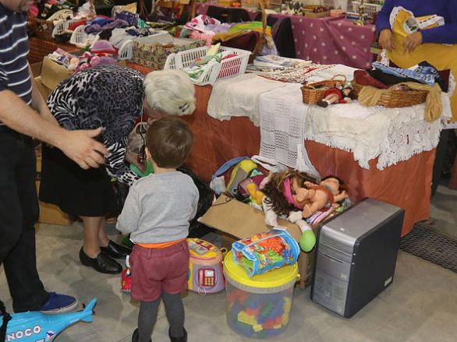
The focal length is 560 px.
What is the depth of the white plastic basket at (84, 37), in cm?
455.9
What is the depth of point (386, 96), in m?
2.842
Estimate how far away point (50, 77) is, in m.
4.117
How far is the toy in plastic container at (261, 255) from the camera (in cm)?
257.0
